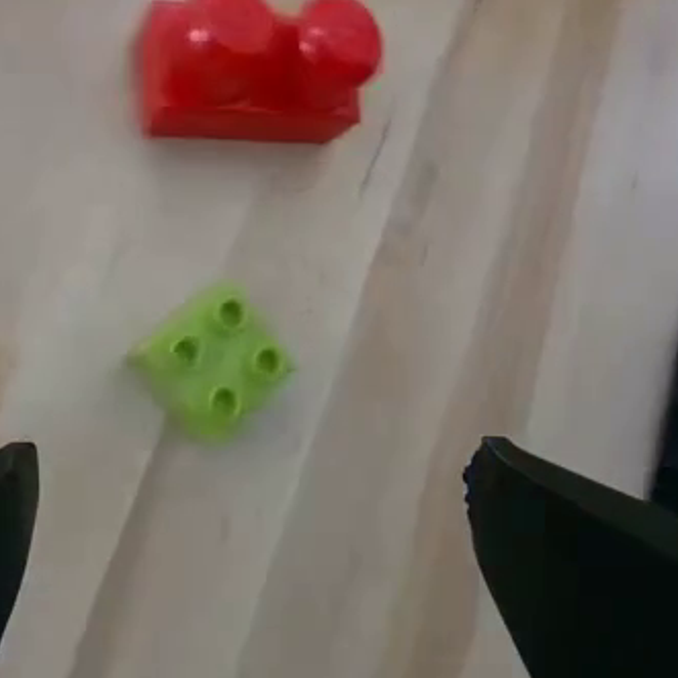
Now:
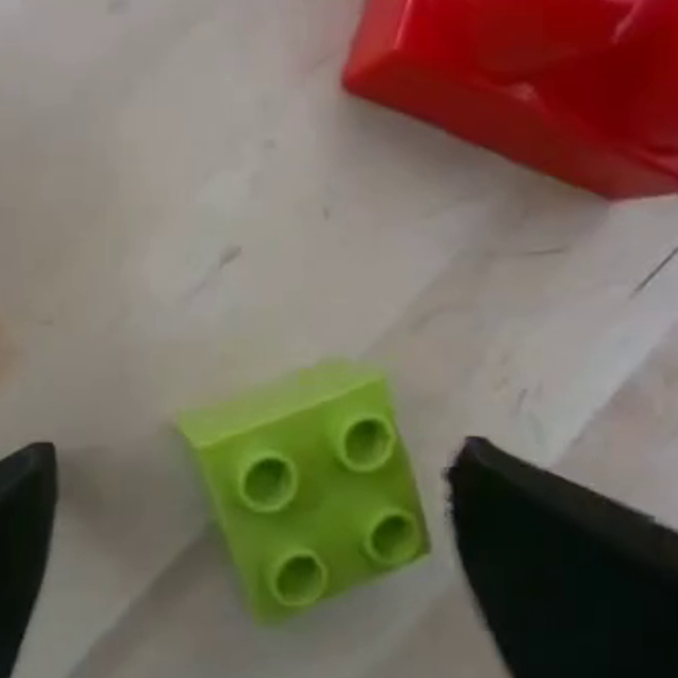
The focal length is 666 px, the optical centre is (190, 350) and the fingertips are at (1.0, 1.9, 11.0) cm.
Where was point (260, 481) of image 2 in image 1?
[183, 354]
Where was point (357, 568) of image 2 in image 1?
[258, 387]
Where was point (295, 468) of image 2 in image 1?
[199, 339]
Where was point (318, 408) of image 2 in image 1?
[199, 307]
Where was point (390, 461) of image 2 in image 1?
[250, 320]
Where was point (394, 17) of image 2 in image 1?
[153, 88]
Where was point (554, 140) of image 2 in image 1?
[272, 124]
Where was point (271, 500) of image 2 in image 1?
[192, 362]
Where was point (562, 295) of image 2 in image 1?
[319, 206]
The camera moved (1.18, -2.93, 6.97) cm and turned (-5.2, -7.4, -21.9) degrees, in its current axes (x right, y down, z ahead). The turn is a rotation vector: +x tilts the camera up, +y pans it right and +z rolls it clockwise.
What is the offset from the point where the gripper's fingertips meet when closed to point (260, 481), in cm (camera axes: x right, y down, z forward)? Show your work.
Match in image 1: (183, 354)
Lens distortion: small
Without the rotation = (183, 354) rotated by (5.2, 7.4, 21.9) degrees = (278, 308)
Shift in y = 308 - 481 = -173 px
Pixels from centre = 308 - 350 = -42 px
Depth = (focal length · move down - pixels from centre · move ahead) / shift = (666 · (-2.93) - (-42) · 6.97) / (-173) = (-1951.38 - (-292.74)) / (-173) = -1658.64 / (-173) = 9.6 cm
Right of the camera = (x - centre x) · depth / focal length = (260 - 190) · 9.6 / 666 = 1.0 cm
Down from the camera = (y - centre y) · depth / focal length = (481 - 350) · 9.6 / 666 = 1.9 cm
Offset = (right, down, depth) - fingertips = (1.0, 1.9, 9.6) - (1.0, 1.9, 11.0) = (0.0, 0.0, -1.4) cm
Is that point where the fingertips would close? yes
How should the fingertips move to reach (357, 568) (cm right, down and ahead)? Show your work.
Match in image 1: (258, 387)
Lens distortion: small
Without the rotation = (258, 387) rotated by (5.2, 7.4, 21.9) degrees = (336, 368)
Shift in y = 368 - 568 = -200 px
Pixels from centre = 368 - 350 = 18 px
Depth = (focal length · move down - pixels from centre · move ahead) / shift = (666 · (-2.93) - 18 · 6.97) / (-200) = (-1951.38 - 125.46) / (-200) = -2076.84 / (-200) = 10.4 cm
Right of the camera = (x - centre x) · depth / focal length = (357 - 190) · 10.4 / 666 = 2.6 cm
Down from the camera = (y - centre y) · depth / focal length = (568 - 350) · 10.4 / 666 = 3.4 cm
Offset = (right, down, depth) - fingertips = (2.6, 3.4, 10.4) - (1.0, 1.9, 11.0) = (1.6, 1.5, -0.6) cm
Is that point where the fingertips would close? maybe
